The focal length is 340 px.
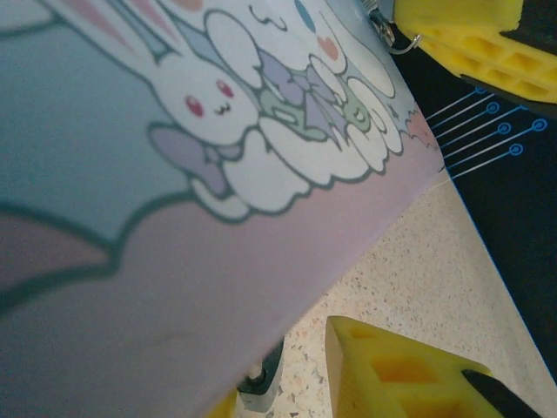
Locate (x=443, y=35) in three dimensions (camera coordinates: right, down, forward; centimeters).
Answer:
(5.0, -5.3, 10.2)

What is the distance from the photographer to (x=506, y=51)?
0.309 feet

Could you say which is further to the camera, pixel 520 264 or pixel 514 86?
pixel 520 264

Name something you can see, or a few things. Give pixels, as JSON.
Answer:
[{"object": "padlock", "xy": [261, 383]}, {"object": "tin", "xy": [174, 174]}]

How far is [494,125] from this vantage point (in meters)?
0.52

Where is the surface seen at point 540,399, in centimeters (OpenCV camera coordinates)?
(28.0, 20.4, 36.0)

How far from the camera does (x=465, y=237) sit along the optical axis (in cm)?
42.2

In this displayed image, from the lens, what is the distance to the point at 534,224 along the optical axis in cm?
50.0

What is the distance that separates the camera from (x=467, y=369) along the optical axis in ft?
0.20

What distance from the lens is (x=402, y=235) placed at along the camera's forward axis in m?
0.27

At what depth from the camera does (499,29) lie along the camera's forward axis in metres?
0.09

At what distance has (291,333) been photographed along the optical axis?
0.14 meters

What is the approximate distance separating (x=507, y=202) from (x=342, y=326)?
0.56 meters

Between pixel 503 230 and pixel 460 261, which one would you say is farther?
pixel 503 230

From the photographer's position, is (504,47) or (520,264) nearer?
(504,47)

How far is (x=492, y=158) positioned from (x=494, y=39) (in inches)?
20.53

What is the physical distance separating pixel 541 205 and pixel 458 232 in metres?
0.20

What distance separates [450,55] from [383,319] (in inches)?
5.45
